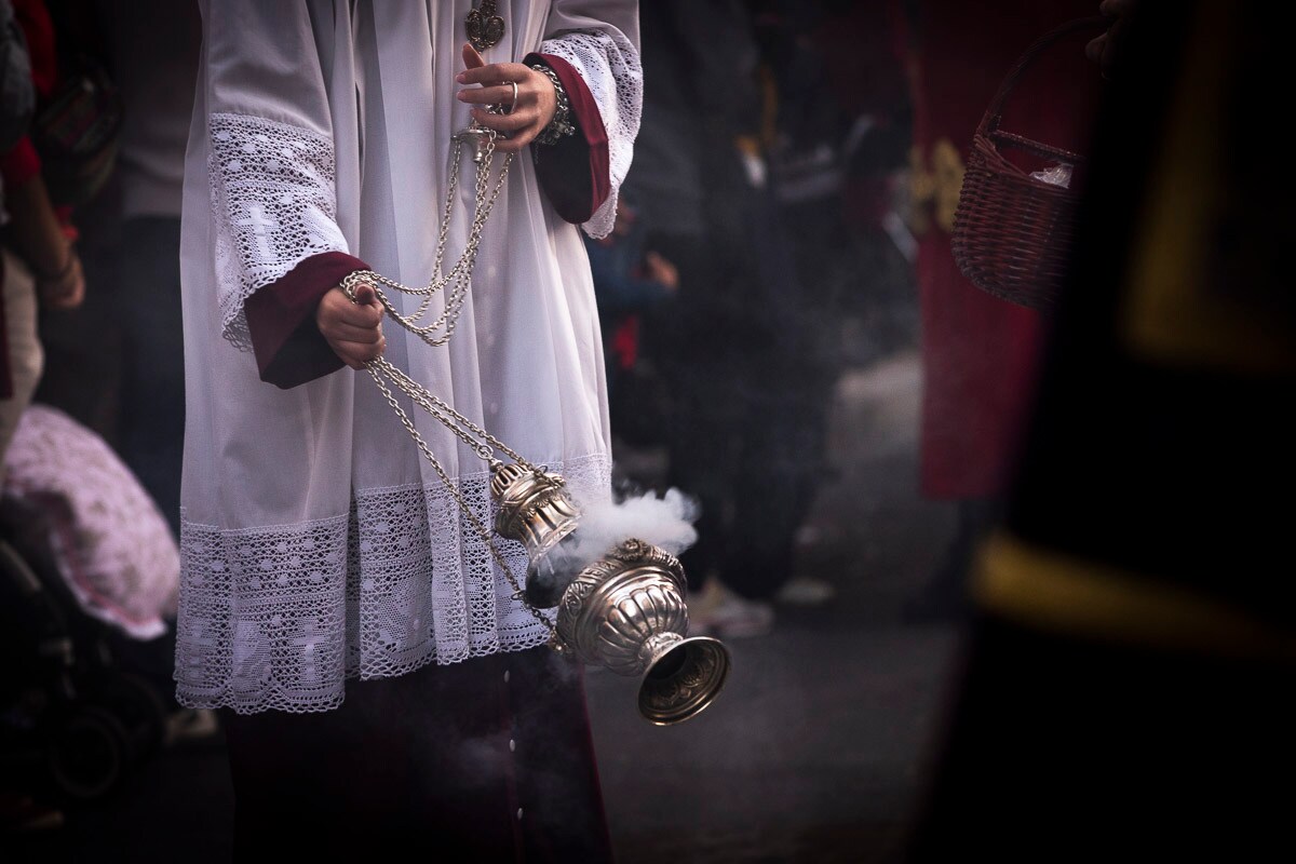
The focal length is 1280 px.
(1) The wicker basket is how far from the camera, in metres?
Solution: 1.59
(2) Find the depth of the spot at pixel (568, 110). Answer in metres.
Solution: 1.65
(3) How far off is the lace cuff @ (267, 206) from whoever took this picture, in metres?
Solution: 1.48
